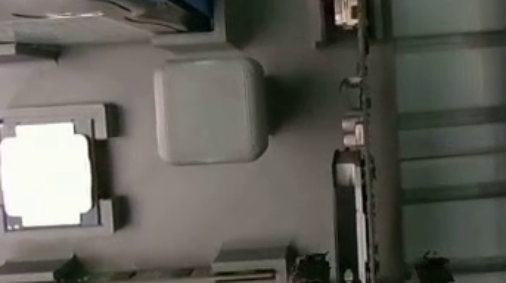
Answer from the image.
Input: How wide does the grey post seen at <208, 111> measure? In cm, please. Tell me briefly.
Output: 2.9 centimetres, roughly.
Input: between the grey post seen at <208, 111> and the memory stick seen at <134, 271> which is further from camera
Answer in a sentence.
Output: The memory stick is further away.
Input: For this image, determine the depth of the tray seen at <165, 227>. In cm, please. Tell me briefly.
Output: About 29.8 centimetres.
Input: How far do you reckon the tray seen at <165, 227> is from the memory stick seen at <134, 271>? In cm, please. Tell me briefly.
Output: roughly 2.7 centimetres
